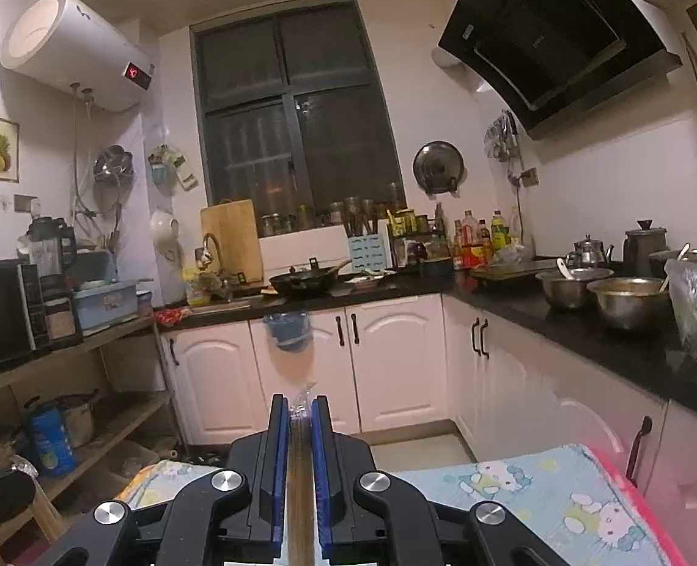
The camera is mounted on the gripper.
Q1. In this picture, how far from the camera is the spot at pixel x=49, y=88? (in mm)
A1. 1186 millimetres or so.

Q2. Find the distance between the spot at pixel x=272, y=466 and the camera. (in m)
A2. It's about 0.084 metres away.

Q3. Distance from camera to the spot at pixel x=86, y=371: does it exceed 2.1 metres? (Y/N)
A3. N

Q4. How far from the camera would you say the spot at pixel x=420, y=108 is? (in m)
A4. The camera is 2.007 metres from the spot at pixel x=420, y=108.

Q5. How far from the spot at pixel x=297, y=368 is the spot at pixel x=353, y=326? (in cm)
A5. About 29.7 centimetres apart.

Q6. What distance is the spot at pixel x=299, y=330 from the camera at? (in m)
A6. About 1.443 metres from the camera.

